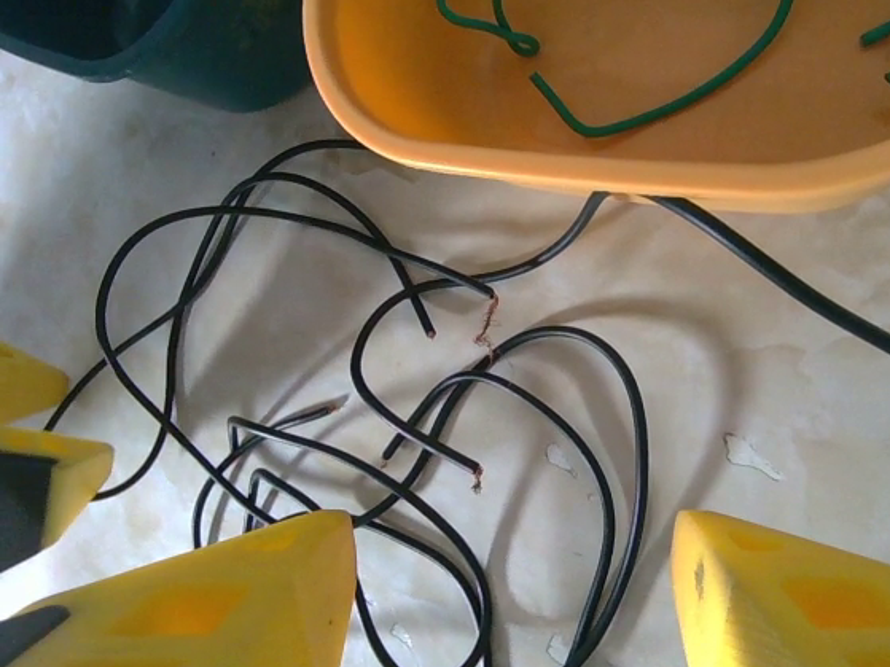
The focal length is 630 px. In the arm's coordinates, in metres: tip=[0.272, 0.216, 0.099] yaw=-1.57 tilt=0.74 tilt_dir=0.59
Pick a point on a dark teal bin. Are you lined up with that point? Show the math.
Dark teal bin: pixel (182, 5)
Spot straight below the gripper: (658, 477)
Error right in the image: about -0.115 m
Error up in the image: about 0.134 m
Image right, in the arm's axes = (cos(yaw), sin(yaw)) = (cos(-1.57), sin(-1.57)) = (0.001, -1.000)
Image up, in the arm's axes = (-sin(yaw), cos(yaw)) = (1.000, 0.001)
Move = error right * image right + error up * image up = -0.115 * (0.001, -1.000) + 0.134 * (1.000, 0.001) = (0.134, 0.115) m
Goal = tip + move = (0.272, 0.216) + (0.134, 0.115) = (0.406, 0.331) m
Distance to move = sqrt(0.134^2 + 0.115^2) = 0.177 m
Lined up (within 0.02 m)? 0.177 >= 0.02, so no
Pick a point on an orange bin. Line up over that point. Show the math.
Orange bin: pixel (808, 132)
Spot straight below the gripper: (658, 477)
Error right in the image: about 0.044 m
Error up in the image: about 0.089 m
Image right, in the arm's axes = (cos(yaw), sin(yaw)) = (cos(-1.57), sin(-1.57)) = (0.001, -1.000)
Image up, in the arm's axes = (-sin(yaw), cos(yaw)) = (1.000, 0.001)
Move = error right * image right + error up * image up = 0.044 * (0.001, -1.000) + 0.089 * (1.000, 0.001) = (0.089, -0.044) m
Goal = tip + move = (0.272, 0.216) + (0.089, -0.044) = (0.361, 0.172) m
Distance to move = sqrt(0.089^2 + (-0.044)^2) = 0.099 m
Lined up before the move (within 0.02 m)? 0.099 >= 0.02, so no
